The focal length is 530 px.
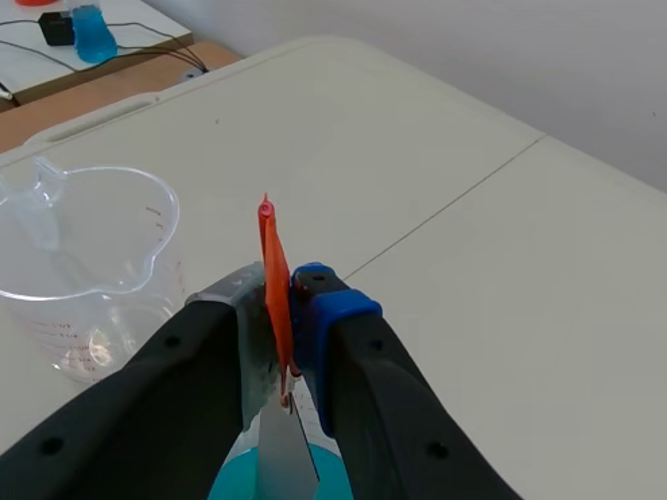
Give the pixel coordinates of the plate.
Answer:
(280, 472)

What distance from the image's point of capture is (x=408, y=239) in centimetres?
36.7

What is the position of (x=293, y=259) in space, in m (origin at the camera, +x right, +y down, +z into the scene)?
(-0.027, 0.006, 0.350)

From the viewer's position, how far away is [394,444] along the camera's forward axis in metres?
0.066

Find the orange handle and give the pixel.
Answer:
[274,293]

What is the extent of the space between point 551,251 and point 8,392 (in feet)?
1.129

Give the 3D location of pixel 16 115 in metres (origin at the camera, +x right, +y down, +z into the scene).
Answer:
(-0.496, -0.211, 0.834)

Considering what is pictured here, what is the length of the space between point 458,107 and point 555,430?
308 millimetres

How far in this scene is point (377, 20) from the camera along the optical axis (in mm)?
715

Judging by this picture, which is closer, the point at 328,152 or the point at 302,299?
the point at 302,299

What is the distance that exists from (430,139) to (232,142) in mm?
165

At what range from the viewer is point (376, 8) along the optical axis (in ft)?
2.317

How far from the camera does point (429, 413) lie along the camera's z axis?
7.2 centimetres

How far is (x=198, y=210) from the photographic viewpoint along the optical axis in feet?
1.248

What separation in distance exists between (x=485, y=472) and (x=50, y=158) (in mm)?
431

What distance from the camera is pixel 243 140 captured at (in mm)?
439

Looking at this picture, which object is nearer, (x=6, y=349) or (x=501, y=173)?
(x=6, y=349)

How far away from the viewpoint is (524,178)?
0.416 m

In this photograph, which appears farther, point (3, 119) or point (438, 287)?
point (3, 119)
